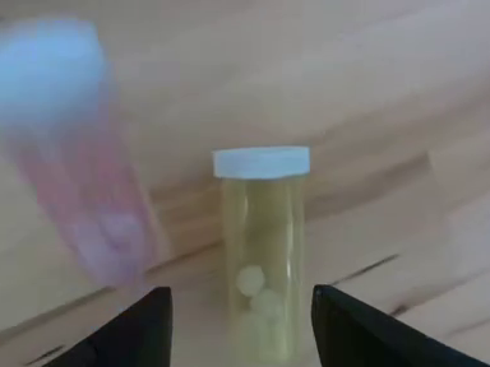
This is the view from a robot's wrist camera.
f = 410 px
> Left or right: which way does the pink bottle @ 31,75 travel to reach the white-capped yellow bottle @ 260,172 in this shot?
right
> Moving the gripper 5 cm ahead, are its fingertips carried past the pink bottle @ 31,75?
yes
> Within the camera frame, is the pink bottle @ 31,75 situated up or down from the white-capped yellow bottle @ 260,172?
up
